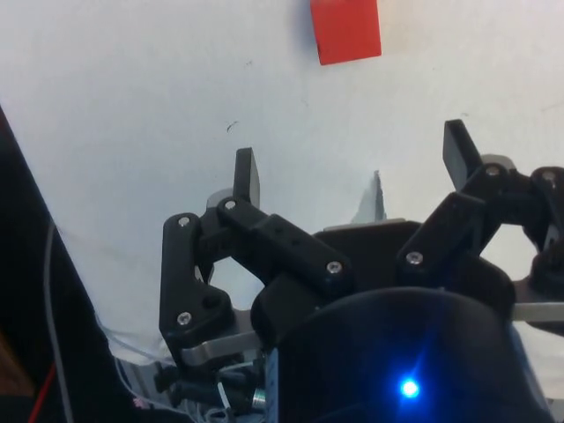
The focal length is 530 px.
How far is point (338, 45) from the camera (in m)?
0.416
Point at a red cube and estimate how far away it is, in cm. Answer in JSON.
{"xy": [345, 32], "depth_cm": 40.9}
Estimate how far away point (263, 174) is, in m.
0.566
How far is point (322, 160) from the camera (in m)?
0.550
